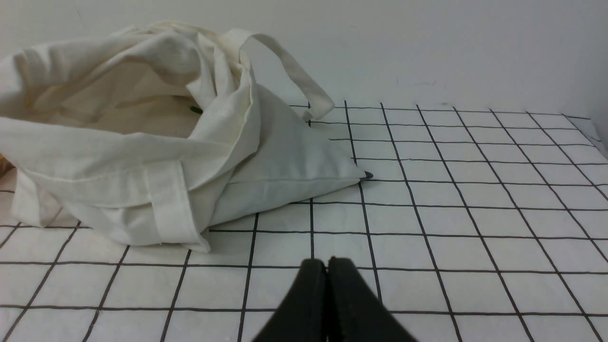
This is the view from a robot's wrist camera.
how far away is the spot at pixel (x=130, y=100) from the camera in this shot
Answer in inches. Around 15.3 in.
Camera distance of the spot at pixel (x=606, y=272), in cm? That's 35.2 cm.
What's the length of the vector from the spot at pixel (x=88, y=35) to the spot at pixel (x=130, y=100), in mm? It's about 206 mm.
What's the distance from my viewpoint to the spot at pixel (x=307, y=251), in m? It's 0.341 m away.
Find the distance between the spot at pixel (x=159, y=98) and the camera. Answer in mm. Looks like 399 mm.
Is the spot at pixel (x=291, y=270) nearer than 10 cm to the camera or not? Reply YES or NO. NO
